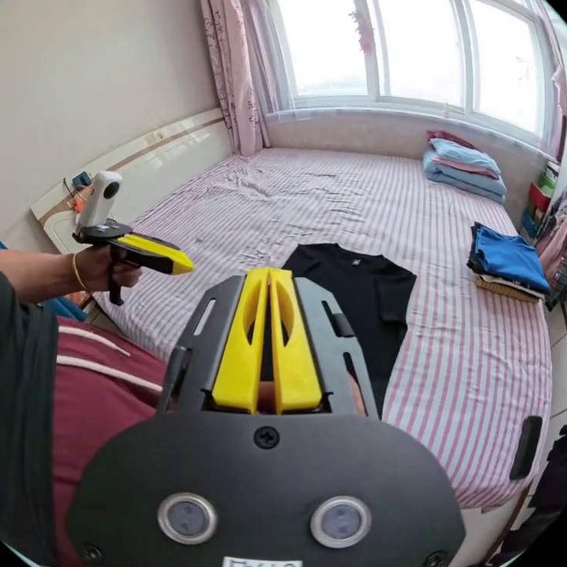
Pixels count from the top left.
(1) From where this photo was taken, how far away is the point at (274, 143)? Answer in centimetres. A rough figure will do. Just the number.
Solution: 190
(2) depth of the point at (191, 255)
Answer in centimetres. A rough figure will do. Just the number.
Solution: 99
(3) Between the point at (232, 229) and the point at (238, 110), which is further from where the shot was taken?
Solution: point at (238, 110)
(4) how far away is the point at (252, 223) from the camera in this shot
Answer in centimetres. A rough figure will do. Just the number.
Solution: 109
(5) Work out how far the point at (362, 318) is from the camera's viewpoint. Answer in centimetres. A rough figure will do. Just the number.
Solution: 64
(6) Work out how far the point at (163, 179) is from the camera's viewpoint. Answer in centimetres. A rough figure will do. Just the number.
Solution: 145
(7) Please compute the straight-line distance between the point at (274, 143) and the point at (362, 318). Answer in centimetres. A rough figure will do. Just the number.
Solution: 201
